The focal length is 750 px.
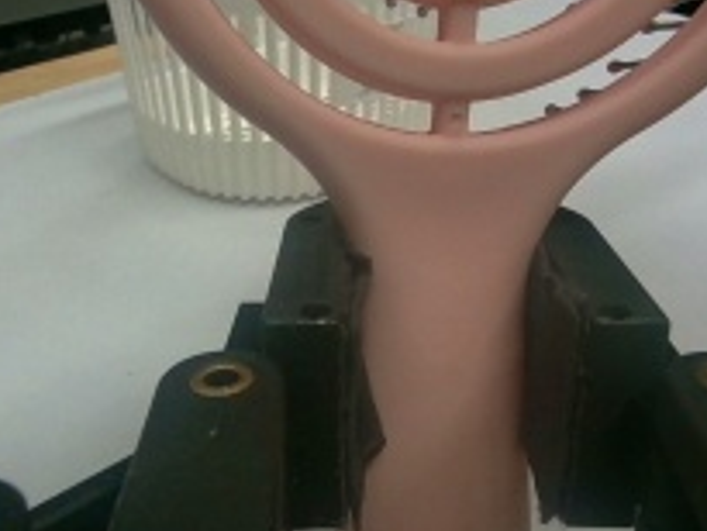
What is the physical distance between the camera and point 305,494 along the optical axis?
75 mm

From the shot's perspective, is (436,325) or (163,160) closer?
(436,325)

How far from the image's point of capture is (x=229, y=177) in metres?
0.311

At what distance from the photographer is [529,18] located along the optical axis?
0.517 m

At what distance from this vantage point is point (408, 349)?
8.2 centimetres

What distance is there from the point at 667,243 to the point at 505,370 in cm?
24.1

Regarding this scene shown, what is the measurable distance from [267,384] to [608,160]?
0.320m

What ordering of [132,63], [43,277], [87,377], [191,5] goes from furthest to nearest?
[132,63] > [43,277] > [87,377] > [191,5]

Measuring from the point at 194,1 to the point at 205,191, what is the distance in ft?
0.849

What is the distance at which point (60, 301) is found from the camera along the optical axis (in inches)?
10.50

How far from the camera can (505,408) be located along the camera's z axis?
0.284ft

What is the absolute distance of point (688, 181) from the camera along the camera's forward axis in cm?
34.0

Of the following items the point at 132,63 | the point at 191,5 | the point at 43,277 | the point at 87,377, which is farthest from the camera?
the point at 132,63

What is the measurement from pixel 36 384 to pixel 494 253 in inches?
7.72

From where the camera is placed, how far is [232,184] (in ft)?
1.029

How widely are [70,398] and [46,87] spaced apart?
0.283m

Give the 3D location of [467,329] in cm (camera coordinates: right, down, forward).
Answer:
(1.2, 0.7, 8.2)

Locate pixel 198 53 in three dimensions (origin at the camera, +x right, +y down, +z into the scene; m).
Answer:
(-0.014, -0.020, 0.068)

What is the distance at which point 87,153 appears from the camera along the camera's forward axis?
14.06 inches

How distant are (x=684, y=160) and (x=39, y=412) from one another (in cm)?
29.8

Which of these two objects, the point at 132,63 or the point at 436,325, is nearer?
the point at 436,325

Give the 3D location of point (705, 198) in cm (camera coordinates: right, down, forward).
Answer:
(15.5, -3.0, 32.7)
